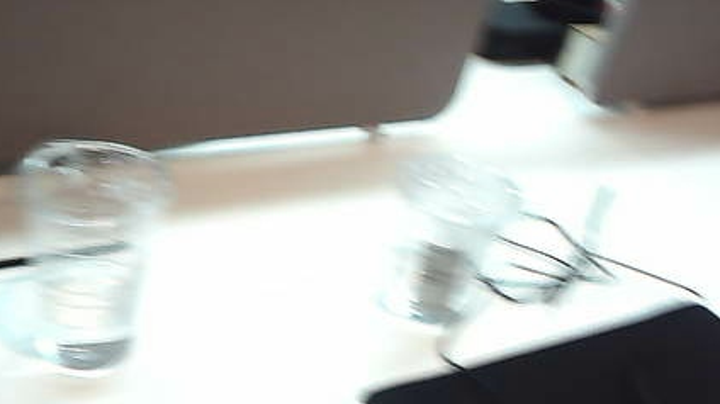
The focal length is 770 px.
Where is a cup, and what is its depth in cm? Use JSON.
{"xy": [95, 196], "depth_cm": 47.2}
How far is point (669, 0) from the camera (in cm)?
92.8
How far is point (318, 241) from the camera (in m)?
0.707
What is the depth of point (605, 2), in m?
1.118
